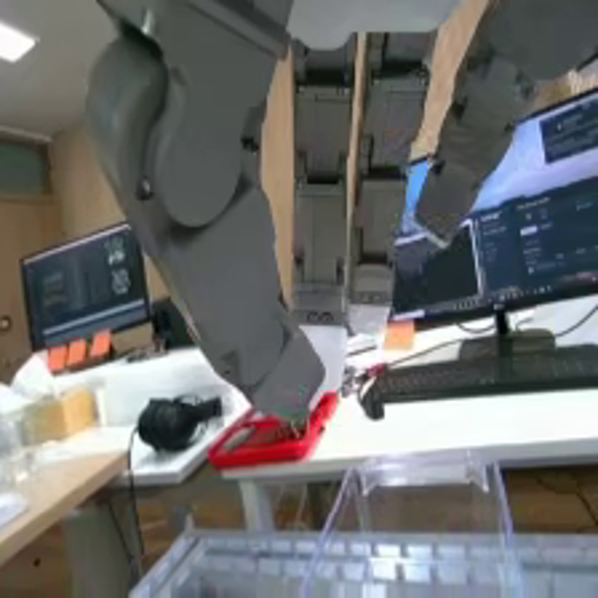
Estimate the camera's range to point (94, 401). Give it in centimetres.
125.2
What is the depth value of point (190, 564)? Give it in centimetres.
33.3
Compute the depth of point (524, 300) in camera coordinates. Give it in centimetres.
80.0
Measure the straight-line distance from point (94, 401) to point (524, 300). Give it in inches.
51.8
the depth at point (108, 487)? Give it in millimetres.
762
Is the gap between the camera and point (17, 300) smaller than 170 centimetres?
no
